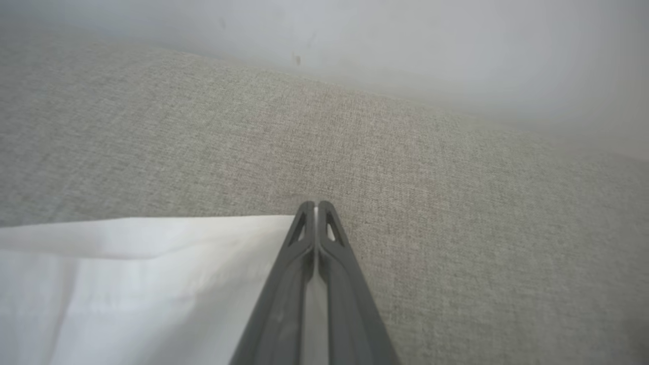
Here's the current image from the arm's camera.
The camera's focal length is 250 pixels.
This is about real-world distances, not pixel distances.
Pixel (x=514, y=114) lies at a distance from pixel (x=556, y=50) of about 76 millimetres.
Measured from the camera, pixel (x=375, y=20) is 214 millimetres away.
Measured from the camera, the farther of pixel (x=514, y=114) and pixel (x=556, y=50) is pixel (x=514, y=114).
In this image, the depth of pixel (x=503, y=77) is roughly 230 millimetres.
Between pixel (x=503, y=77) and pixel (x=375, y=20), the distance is 133 millimetres.
